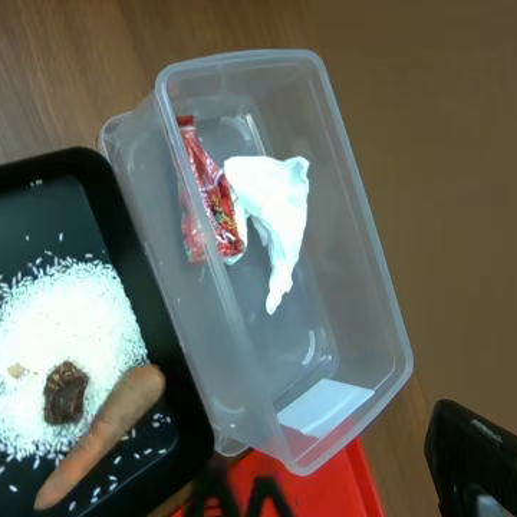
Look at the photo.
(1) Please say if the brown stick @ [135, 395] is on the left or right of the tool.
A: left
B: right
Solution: A: left
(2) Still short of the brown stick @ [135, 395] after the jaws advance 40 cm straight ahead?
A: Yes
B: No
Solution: B: No
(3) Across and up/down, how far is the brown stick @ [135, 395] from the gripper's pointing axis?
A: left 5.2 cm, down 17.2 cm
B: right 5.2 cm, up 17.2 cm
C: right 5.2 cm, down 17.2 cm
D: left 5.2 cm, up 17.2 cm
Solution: A: left 5.2 cm, down 17.2 cm
